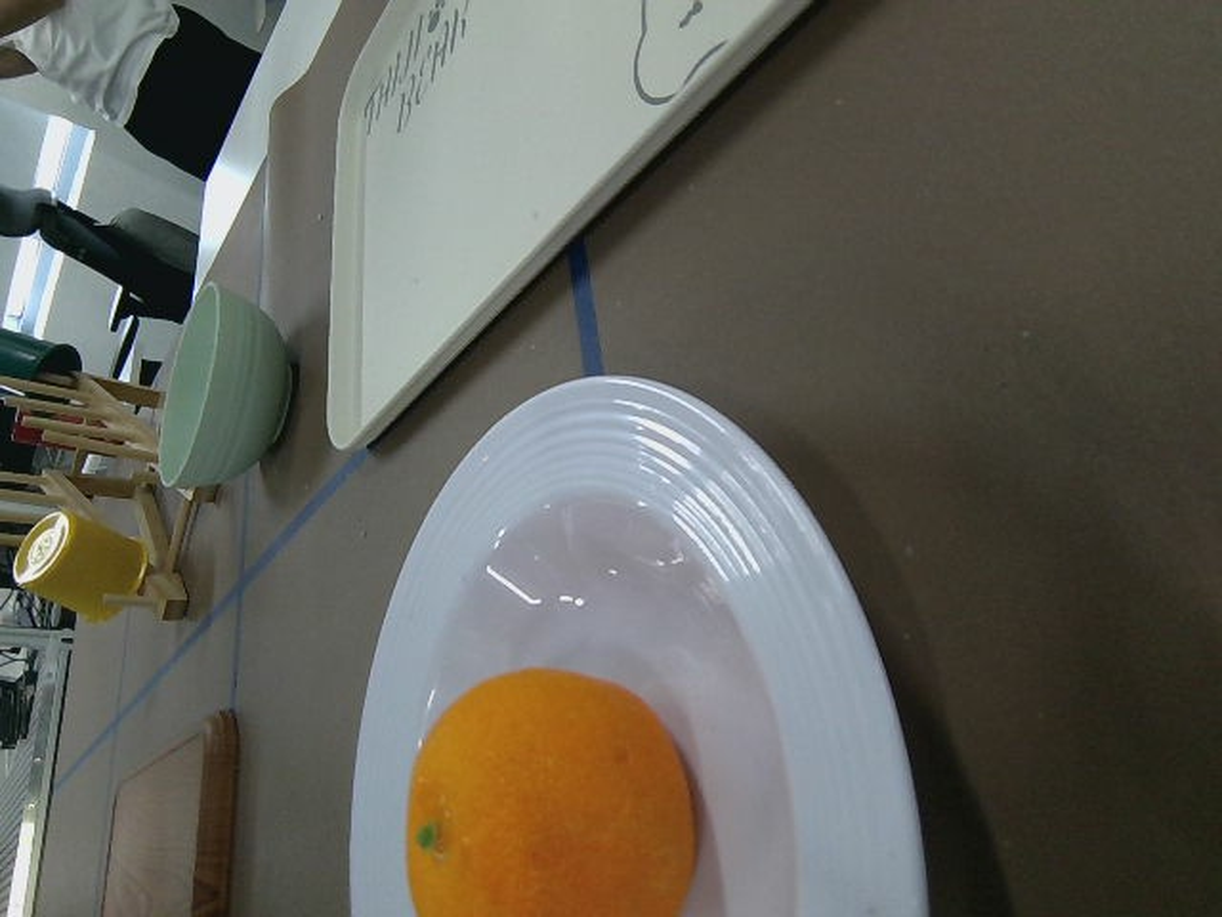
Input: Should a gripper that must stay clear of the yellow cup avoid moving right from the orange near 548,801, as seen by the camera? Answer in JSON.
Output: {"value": "no"}
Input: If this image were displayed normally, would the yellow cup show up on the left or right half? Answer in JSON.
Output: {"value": "left"}
